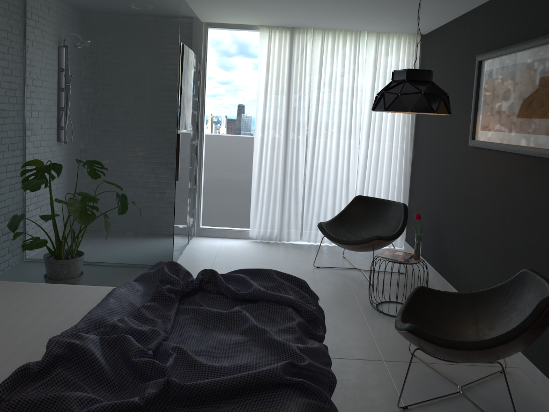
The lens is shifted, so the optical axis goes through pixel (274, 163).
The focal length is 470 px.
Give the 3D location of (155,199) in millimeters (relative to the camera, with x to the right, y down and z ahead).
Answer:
(-1106, 336, 4410)

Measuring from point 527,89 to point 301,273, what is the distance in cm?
254

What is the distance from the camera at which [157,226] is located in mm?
4435

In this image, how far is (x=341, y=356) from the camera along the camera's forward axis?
300cm

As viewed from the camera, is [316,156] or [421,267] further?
[316,156]

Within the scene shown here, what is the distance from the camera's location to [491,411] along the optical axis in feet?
8.24

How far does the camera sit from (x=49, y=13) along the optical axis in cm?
424

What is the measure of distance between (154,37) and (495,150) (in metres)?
3.00

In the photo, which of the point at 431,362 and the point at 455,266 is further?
the point at 455,266

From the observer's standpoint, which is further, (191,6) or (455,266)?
(191,6)

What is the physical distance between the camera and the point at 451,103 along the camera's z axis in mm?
4387

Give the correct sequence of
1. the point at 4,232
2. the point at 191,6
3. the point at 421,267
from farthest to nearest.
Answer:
1. the point at 421,267
2. the point at 191,6
3. the point at 4,232

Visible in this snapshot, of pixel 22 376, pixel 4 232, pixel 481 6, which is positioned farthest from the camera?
pixel 4 232

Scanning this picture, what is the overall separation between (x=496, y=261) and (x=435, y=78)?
219 centimetres

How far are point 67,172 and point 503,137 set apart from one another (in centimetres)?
369

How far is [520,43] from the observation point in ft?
10.2

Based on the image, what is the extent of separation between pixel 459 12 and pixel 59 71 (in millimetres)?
3603

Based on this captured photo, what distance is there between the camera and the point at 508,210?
3229 millimetres

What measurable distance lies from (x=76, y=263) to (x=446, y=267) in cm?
317

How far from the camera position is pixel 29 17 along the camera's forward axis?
167 inches

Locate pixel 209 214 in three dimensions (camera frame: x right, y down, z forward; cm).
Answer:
(-78, 62, 570)

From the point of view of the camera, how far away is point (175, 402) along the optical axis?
5.31 ft

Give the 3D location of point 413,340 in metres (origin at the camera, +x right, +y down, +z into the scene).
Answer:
(0.72, 0.91, 2.44)
